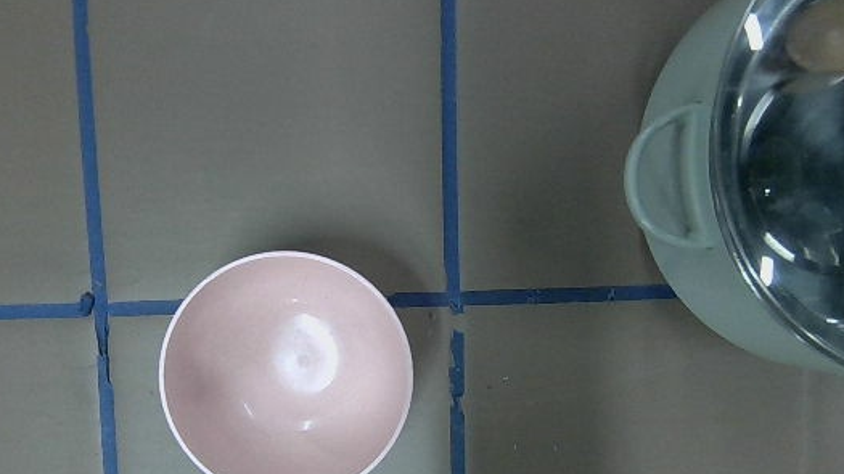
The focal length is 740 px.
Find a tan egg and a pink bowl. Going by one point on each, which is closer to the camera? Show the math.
Tan egg: pixel (841, 34), depth ≈ 41.2 cm
Pink bowl: pixel (285, 371), depth ≈ 49.9 cm
Comparison: 41.2 < 49.9
Closer: tan egg
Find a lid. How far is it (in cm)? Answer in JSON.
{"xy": [812, 103], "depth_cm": 44.4}
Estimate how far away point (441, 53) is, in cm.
48.5
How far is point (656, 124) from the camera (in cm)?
36.8
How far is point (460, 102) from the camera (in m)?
0.487
